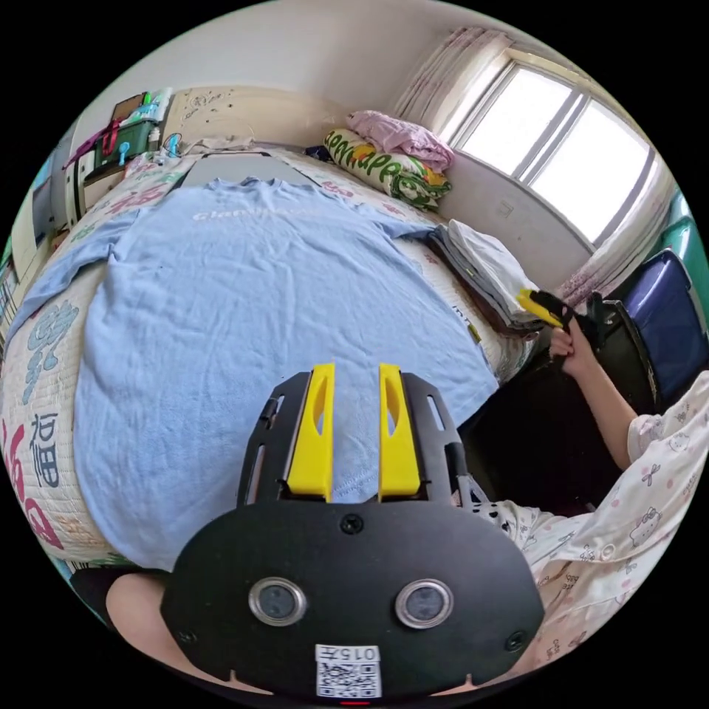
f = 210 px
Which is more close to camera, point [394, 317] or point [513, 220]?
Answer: point [394, 317]
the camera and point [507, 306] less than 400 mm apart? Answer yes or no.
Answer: no
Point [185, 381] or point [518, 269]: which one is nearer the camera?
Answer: point [185, 381]
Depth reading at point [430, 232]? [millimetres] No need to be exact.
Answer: 774 mm
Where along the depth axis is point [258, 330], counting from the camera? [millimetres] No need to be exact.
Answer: 266 mm
